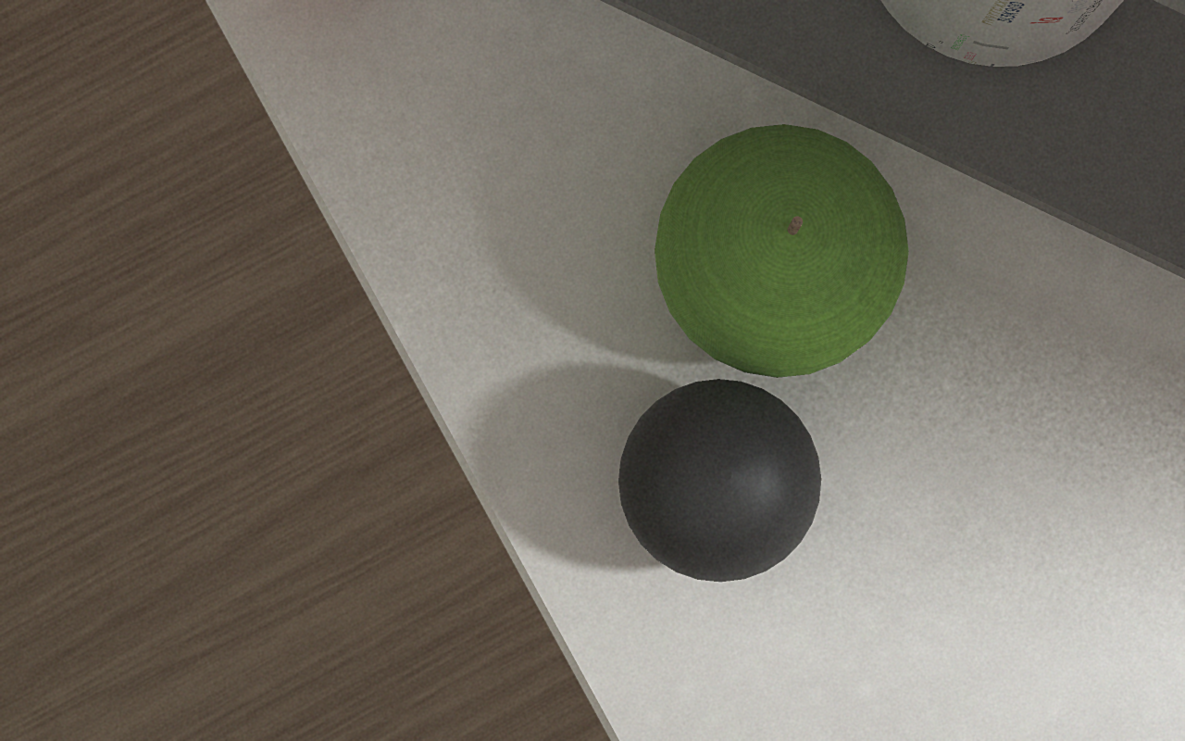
(1) what is distance of the ball at (719, 480) to the camera
A rough figure will do.
Solution: 45 cm.
(2) Is the spot at pixel (726, 35) nearer to the camera than the spot at pixel (351, 658), or the other way round?
Solution: The spot at pixel (726, 35).
(3) Of the spot at pixel (119, 655) and the spot at pixel (870, 69), which sits deeper in the scene?
Solution: The spot at pixel (119, 655).
(4) Say the depth of the spot at pixel (947, 75). A rough figure will do.
Solution: 51 cm.
(5) Length of the straight line joining the spot at pixel (699, 182) and the ball at (719, 480)? A rough figure will do.
Solution: 7 cm.
(6) What's the camera depth reading for the spot at pixel (699, 182)? A rough figure will do.
Solution: 46 cm.
(7) Find the distance between the spot at pixel (763, 62) and the camera. A rough figure will do.
Solution: 51 cm.
